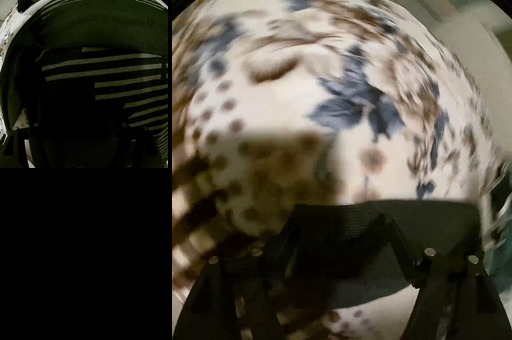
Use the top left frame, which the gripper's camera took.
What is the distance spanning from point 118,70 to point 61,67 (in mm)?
81

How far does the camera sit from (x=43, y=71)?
124 millimetres

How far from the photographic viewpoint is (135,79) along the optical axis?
3.86 inches

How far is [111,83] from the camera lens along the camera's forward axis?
10.5cm

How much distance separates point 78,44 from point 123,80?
0.259 feet

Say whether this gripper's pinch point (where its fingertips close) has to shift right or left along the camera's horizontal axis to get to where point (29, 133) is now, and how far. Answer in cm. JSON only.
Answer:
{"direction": "left", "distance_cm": 5.4}

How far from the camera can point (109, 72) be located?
10.5 cm

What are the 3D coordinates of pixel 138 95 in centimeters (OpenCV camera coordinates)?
(7.8, 1.6, 9.8)

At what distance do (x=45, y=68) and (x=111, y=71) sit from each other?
0.102 meters

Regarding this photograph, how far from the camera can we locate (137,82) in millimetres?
98

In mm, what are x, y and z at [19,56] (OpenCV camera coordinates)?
(-124, -54, 118)

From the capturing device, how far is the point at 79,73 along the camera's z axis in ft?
0.368

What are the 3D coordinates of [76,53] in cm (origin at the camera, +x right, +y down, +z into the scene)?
(-1.1, -4.3, 11.2)

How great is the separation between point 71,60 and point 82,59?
0.015m

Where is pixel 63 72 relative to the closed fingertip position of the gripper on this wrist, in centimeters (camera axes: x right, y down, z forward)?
(-2.9, -5.7, -1.2)

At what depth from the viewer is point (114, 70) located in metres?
0.103

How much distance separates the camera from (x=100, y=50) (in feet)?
0.347

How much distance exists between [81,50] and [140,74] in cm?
9.1

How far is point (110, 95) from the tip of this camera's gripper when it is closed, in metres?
0.049

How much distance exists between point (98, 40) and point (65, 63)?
5.7 cm

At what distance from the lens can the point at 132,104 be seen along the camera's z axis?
10.0cm
